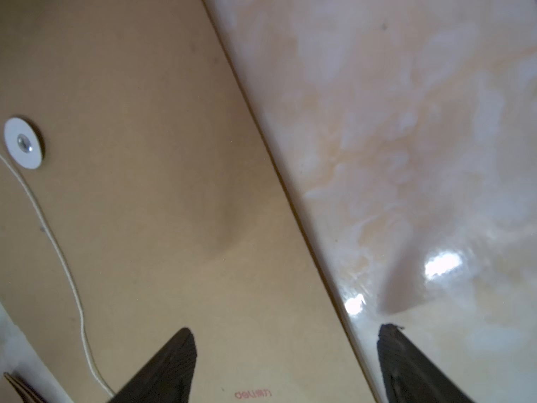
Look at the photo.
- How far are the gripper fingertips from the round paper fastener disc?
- 6.4 inches
